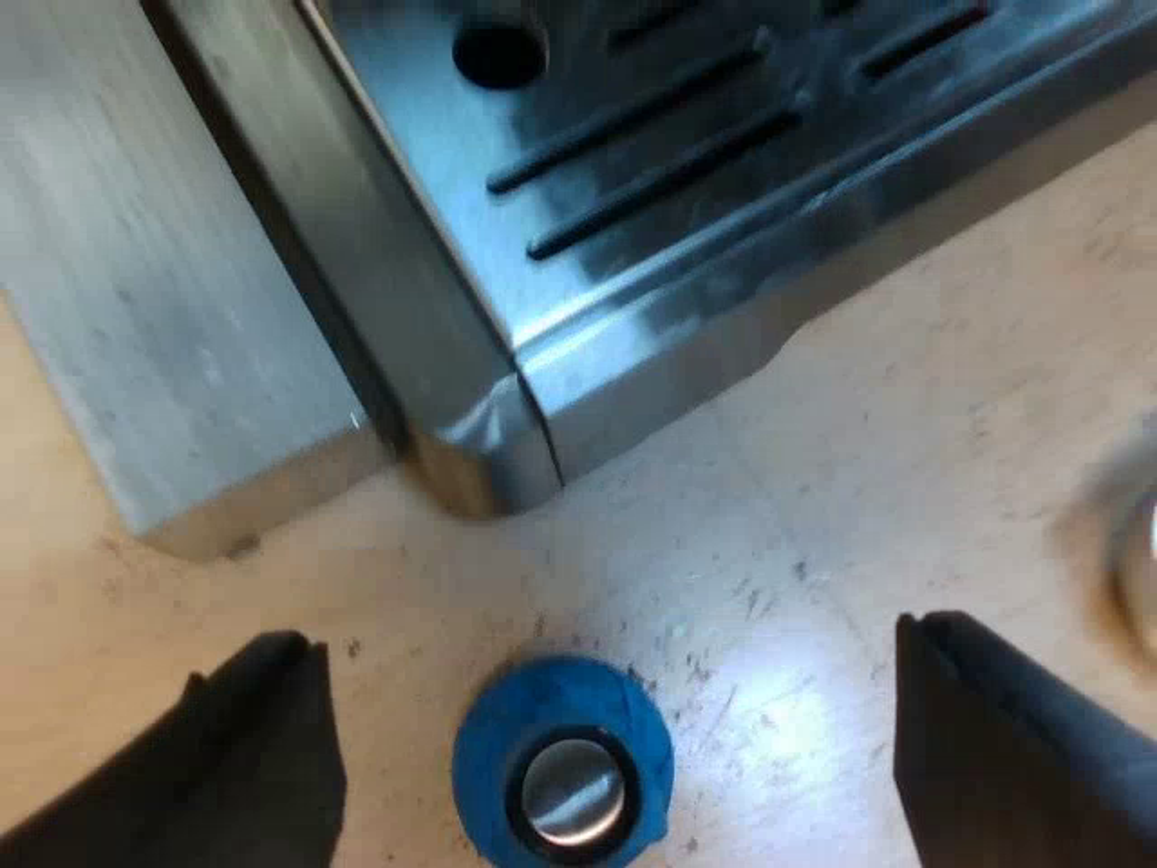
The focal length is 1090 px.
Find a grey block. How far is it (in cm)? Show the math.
Pixel: (145, 308)
Opposite edges: (26, 333), (246, 201)
Apparent span = sqrt((246 - 26)^2 + (333 - 201)^2) = 257 px
Actual span ≈ 5.0 cm
Depth = focal length * actual span / apparent span = 1090 * 5.0 / 257 = 21.2 cm
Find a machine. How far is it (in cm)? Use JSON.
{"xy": [724, 181], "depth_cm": 22.8}
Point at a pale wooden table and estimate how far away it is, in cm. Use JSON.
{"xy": [868, 452], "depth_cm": 28.0}
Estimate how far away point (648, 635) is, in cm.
26.8
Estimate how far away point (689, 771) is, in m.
0.262
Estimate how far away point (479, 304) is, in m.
0.221
